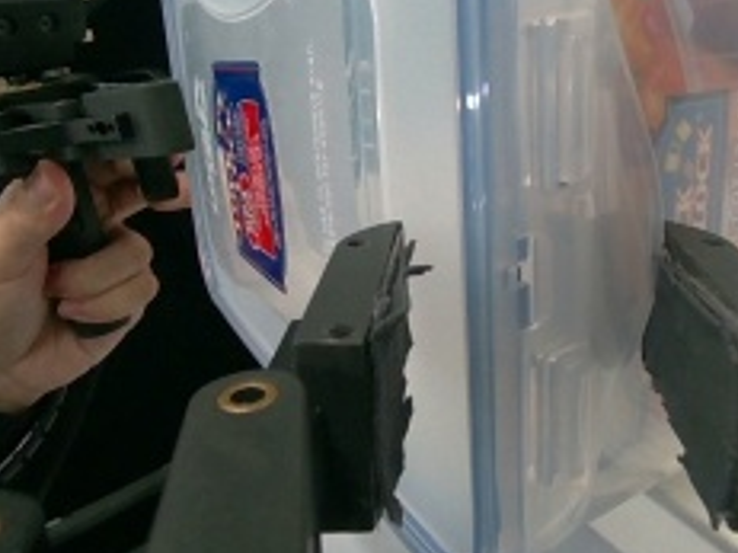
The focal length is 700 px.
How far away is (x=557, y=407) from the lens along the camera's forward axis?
0.098 metres

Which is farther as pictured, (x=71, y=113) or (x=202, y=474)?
(x=71, y=113)

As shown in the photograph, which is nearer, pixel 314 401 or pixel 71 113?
pixel 314 401

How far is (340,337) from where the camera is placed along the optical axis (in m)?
0.074

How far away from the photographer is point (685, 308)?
3.32 inches

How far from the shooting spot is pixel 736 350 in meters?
0.071

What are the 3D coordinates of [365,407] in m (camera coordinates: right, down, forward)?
(0.000, 0.014, 0.074)

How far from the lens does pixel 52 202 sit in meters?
0.273

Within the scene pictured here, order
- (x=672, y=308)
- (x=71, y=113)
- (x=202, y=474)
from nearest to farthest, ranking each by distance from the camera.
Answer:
(x=202, y=474) → (x=672, y=308) → (x=71, y=113)

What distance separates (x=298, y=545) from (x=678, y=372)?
0.186 feet

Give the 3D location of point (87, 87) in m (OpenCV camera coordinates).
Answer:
(-0.115, -0.078, 0.301)

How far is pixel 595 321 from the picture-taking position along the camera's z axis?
96mm

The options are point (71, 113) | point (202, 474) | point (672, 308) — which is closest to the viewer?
point (202, 474)

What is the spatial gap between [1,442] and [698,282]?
350mm

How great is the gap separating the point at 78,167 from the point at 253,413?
9.88 inches

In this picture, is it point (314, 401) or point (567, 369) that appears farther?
point (567, 369)

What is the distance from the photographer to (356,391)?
0.073 meters

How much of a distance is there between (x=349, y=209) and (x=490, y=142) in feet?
0.273

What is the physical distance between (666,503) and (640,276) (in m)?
0.303

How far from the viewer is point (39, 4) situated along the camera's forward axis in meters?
0.296

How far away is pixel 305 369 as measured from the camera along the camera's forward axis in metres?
0.073

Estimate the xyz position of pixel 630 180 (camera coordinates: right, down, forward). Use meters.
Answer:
(0.037, -0.013, 0.093)

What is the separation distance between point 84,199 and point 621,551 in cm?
30.7
